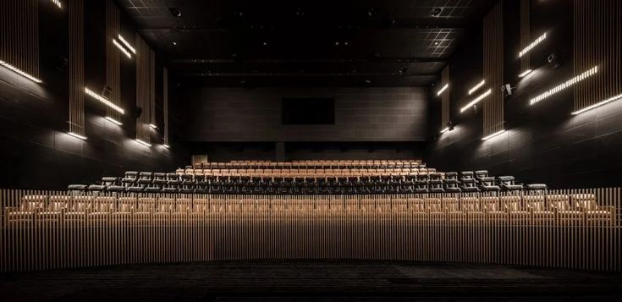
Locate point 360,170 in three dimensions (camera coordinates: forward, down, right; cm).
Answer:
(1222, 62, 159)

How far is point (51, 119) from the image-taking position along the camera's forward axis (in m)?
7.03

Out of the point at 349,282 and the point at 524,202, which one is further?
the point at 524,202

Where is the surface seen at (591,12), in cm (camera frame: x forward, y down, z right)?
(632, -229, 463)

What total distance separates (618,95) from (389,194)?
3722 millimetres

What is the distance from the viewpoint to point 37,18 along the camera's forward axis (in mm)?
6621

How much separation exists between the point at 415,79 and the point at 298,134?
5068 millimetres

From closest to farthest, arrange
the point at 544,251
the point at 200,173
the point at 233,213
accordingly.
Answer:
the point at 544,251
the point at 233,213
the point at 200,173

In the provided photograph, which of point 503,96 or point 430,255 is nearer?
point 430,255

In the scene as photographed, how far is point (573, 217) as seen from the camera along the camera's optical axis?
525 cm

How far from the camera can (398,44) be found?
11461 millimetres

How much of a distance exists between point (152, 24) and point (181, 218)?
635cm

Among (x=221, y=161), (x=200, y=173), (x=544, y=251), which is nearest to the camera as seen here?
(x=544, y=251)

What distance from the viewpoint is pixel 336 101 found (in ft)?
51.2

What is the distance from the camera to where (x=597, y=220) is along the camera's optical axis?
5.00 metres

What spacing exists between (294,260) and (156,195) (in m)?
2.54

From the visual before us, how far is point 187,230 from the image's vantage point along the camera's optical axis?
636 centimetres

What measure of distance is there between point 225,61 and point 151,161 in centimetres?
401

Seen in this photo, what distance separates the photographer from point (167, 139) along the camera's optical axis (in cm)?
1278

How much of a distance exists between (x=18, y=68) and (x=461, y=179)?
8.07 meters

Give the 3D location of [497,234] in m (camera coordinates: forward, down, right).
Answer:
(5.92, 1.29, 2.87)

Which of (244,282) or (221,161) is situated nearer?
(244,282)

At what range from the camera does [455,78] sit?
479 inches
